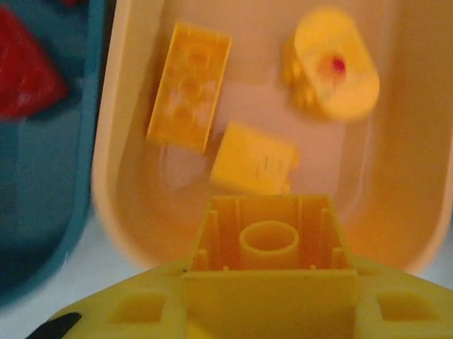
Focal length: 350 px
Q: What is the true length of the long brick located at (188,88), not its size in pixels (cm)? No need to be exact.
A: about 7 centimetres
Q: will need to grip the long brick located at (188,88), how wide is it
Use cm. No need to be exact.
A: about 3 centimetres
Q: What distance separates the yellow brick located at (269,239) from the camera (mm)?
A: about 89 millimetres
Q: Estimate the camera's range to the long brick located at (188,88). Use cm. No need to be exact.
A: about 19 centimetres
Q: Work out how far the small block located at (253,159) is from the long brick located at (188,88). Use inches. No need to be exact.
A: about 2 inches
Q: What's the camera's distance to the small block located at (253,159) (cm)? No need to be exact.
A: about 18 centimetres
